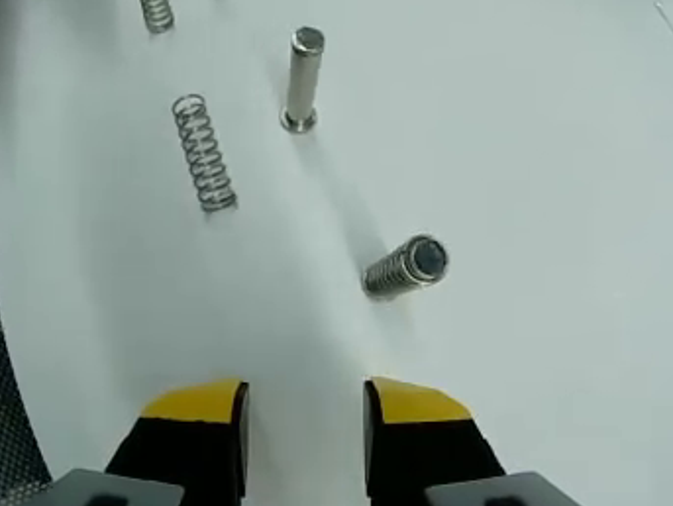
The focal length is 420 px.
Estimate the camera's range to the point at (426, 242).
about 122 mm
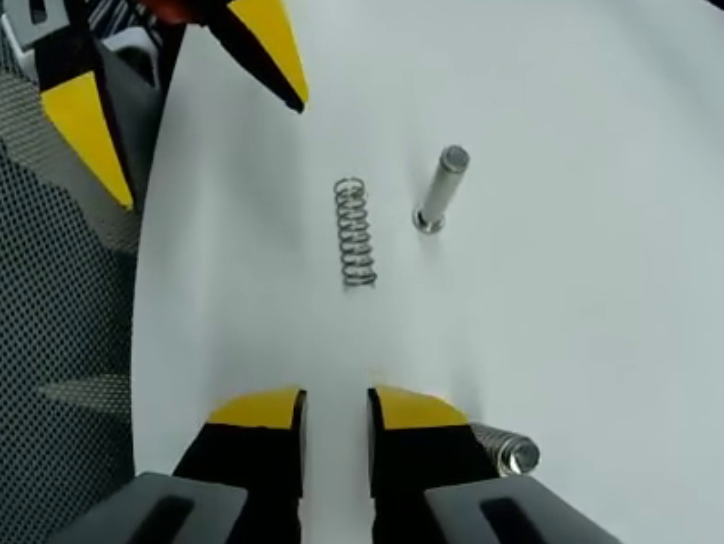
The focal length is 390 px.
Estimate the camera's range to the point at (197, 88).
about 223 mm
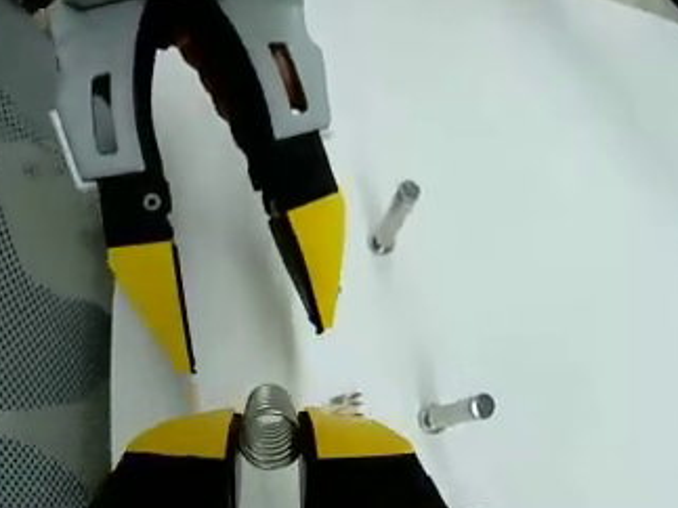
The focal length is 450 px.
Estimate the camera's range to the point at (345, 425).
about 102 mm
